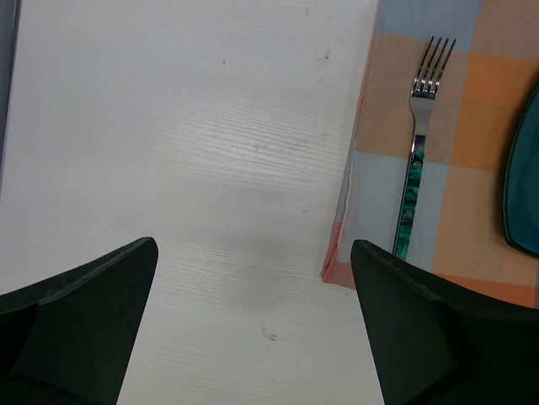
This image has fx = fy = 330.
In the pointing direction, the distance still to close between the jaws and the fork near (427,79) is 7.9 in.
In the pointing direction, the distance still to close between the jaws and the cloth near (491,75) is 8.1 in.
Seen from the wrist camera, the cloth near (491,75) is offset from the fingertips by 8.4 in right.
To line up with the fork, the gripper must shift right.
